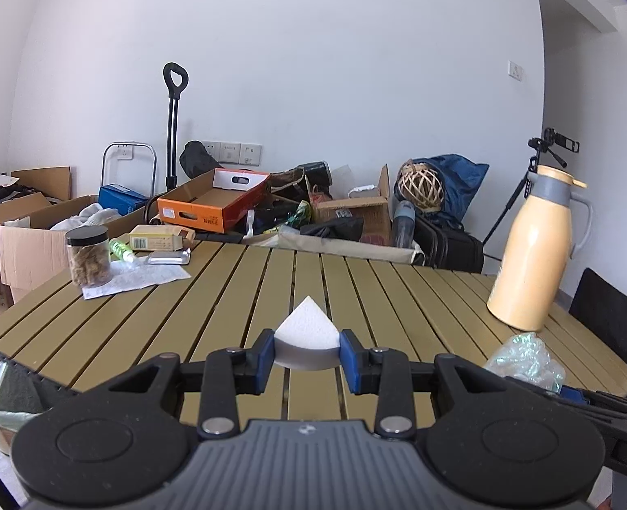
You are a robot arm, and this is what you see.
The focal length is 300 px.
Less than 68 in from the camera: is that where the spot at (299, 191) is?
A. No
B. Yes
B
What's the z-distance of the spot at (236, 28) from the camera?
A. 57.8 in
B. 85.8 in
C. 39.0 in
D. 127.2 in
C
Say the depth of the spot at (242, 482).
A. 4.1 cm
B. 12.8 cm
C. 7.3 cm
A
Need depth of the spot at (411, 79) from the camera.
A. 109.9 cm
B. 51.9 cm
A
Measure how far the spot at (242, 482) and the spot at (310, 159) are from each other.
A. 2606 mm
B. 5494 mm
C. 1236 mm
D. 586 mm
C
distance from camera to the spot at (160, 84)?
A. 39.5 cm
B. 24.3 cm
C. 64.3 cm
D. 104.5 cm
D
